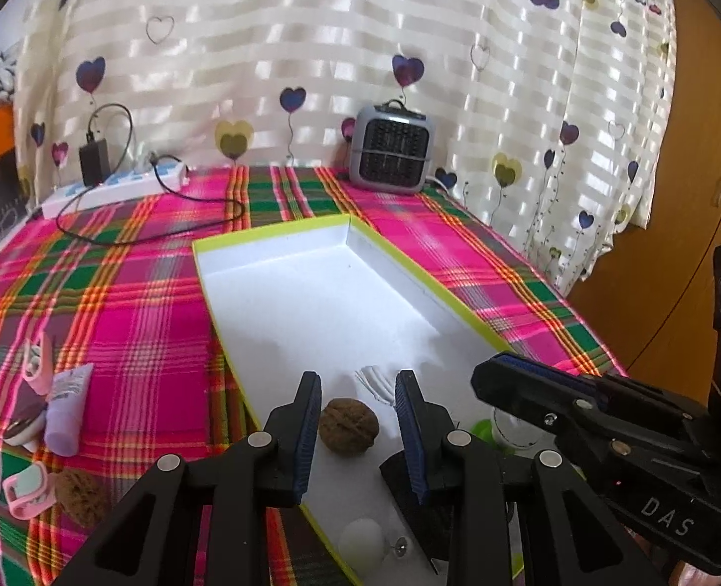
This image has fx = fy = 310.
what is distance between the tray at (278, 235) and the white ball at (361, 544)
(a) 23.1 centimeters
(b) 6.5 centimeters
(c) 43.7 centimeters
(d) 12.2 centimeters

(a) 23.1 centimeters

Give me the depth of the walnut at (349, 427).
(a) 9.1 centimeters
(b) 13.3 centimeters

(b) 13.3 centimeters

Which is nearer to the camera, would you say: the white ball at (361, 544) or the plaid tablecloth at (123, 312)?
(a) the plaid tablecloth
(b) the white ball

(b) the white ball

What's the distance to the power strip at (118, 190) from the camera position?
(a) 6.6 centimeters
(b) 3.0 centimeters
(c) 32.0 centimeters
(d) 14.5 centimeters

(c) 32.0 centimeters

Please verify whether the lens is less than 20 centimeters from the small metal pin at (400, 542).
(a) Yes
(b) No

(a) Yes

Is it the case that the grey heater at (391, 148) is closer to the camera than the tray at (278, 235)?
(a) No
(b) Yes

(a) No

